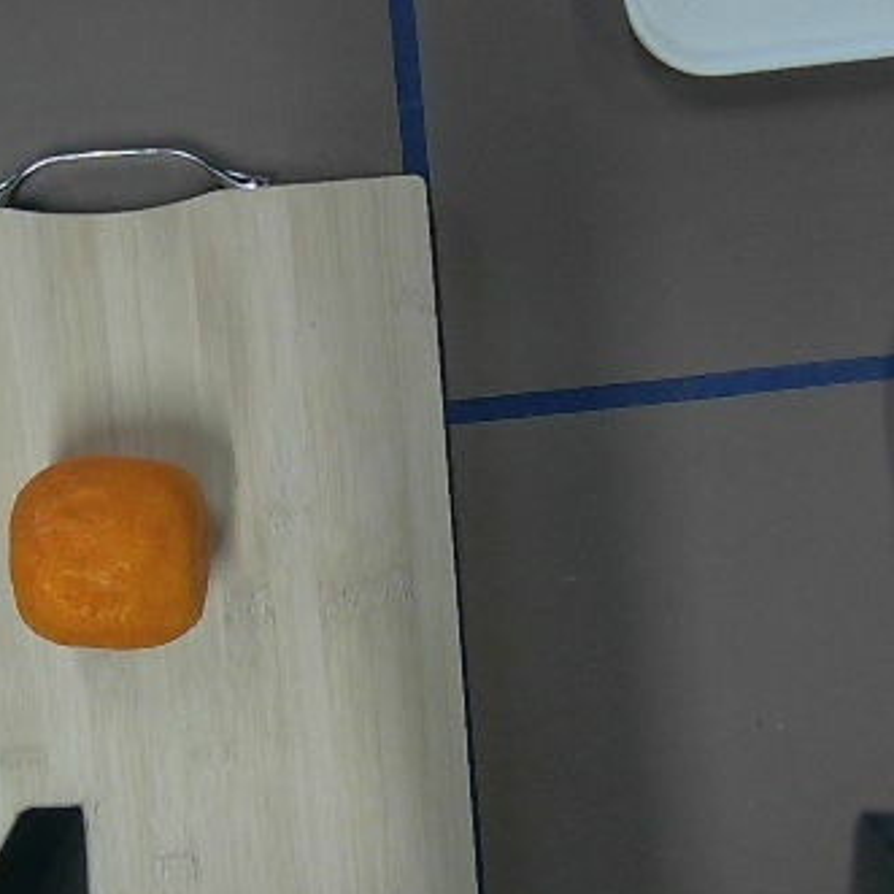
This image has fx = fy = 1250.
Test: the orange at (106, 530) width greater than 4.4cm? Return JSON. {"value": true}
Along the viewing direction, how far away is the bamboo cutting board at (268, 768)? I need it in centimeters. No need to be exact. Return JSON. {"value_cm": 50}
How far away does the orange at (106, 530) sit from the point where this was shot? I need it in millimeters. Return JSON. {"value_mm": 424}
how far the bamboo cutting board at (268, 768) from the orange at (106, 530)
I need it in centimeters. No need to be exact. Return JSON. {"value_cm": 14}
